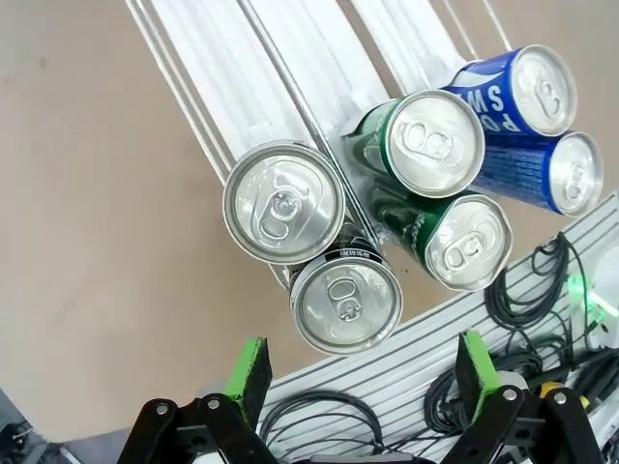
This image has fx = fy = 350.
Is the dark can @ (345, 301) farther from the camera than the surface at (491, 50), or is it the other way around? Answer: surface at (491, 50)
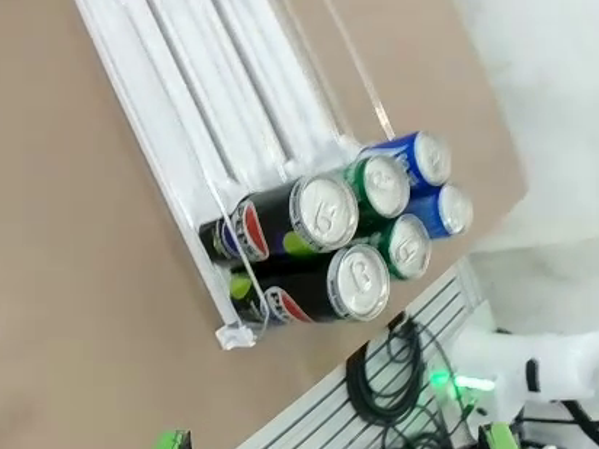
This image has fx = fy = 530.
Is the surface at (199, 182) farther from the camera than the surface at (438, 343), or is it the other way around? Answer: surface at (438, 343)
